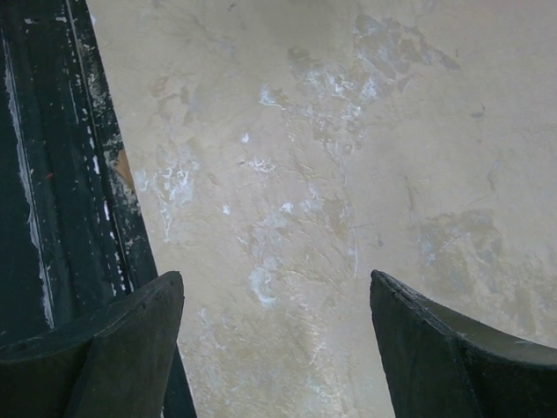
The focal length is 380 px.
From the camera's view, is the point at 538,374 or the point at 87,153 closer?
the point at 538,374

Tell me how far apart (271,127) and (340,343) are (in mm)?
202

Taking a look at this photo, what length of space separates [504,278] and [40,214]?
40.9 centimetres

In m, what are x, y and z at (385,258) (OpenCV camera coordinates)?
(0.093, 0.043, 0.330)

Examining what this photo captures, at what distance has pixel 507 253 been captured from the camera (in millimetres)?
334

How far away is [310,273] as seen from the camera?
32.5 centimetres

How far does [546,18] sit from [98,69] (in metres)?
0.471

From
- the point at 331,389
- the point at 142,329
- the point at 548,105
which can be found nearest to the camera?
the point at 142,329

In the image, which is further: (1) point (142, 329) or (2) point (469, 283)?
(2) point (469, 283)

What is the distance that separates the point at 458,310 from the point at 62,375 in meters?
0.323

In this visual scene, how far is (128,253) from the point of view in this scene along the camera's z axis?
1.077 ft

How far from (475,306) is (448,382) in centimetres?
27.9

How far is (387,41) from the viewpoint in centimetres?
39.1

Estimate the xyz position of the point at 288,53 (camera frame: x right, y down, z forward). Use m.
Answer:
(0.010, -0.156, 0.383)

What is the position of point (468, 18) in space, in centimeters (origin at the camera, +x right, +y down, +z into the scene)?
(20.2, -20.2, 40.2)

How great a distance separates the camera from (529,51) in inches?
15.50

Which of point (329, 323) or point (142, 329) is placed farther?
point (329, 323)

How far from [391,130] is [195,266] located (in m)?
0.219

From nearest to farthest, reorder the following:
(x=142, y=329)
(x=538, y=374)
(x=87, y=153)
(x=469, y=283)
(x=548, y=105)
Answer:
(x=538, y=374), (x=142, y=329), (x=469, y=283), (x=87, y=153), (x=548, y=105)

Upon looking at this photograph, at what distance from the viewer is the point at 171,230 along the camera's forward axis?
1.088 ft

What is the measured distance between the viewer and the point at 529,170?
0.357 meters

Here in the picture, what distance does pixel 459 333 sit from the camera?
0.272 ft

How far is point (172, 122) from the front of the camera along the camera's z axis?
35.9 centimetres
